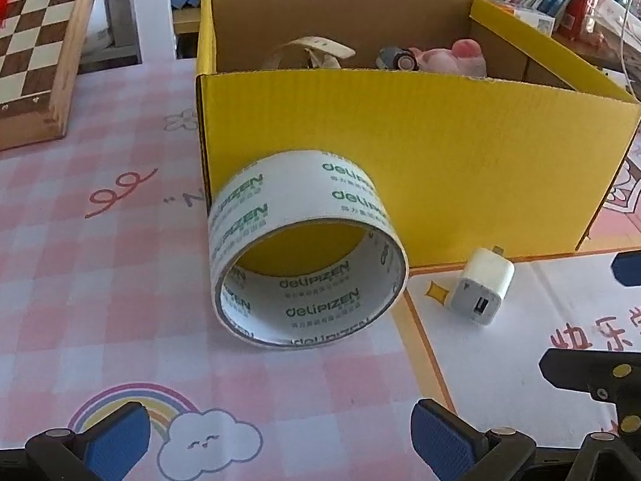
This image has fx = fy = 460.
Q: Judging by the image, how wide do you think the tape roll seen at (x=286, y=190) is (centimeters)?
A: That'd be about 7.2cm.
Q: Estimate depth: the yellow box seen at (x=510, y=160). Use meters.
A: Around 0.198m.
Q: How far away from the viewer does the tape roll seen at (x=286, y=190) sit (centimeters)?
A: Its depth is about 16.7cm.
